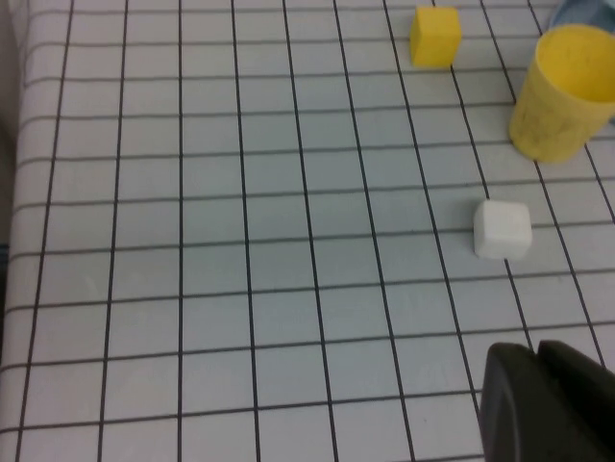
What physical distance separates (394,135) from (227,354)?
280mm

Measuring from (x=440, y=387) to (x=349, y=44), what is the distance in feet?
1.277

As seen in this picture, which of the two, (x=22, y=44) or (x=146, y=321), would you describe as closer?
(x=146, y=321)

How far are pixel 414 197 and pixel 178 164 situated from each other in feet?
0.744

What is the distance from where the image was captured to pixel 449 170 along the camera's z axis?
575 mm

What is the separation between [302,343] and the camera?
0.475 m

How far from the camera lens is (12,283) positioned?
18.99 inches

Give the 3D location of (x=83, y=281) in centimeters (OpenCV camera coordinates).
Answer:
(-18.8, 3.7, 48.7)

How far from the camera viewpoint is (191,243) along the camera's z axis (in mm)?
513

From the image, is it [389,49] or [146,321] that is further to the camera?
[389,49]

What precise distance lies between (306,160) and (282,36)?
174 millimetres

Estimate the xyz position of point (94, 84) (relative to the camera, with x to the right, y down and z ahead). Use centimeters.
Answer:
(-21.9, -15.5, 59.8)

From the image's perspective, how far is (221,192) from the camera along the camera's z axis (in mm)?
542

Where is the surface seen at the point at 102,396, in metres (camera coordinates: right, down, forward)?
(-0.156, 0.119, 0.443)

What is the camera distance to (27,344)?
0.458 m

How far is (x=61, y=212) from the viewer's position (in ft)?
1.702

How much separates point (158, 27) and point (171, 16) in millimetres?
22

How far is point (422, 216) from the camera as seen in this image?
0.546 meters

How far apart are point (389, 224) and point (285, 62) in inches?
8.88

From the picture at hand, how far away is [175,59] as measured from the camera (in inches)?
24.58

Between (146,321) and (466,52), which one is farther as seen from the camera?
(466,52)
